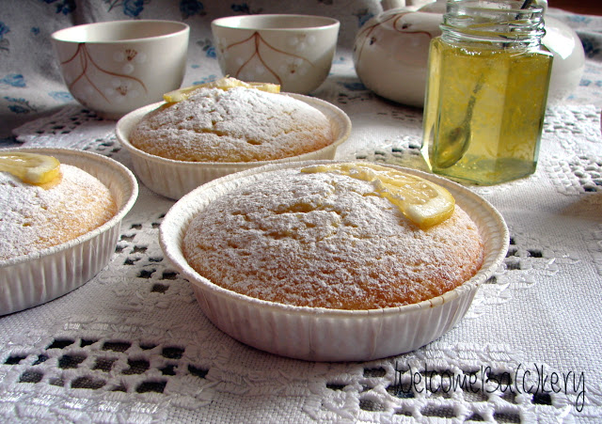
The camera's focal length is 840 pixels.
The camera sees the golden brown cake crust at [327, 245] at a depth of 11.5 inches.
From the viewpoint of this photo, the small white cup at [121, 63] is 18.2 inches away.
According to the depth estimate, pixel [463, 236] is 12.0 inches from the camera.
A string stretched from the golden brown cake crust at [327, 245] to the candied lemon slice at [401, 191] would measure 1.6 inches.
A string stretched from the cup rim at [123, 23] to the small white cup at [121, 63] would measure 2.7 inches.
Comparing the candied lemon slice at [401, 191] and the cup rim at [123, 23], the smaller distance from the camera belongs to the candied lemon slice.
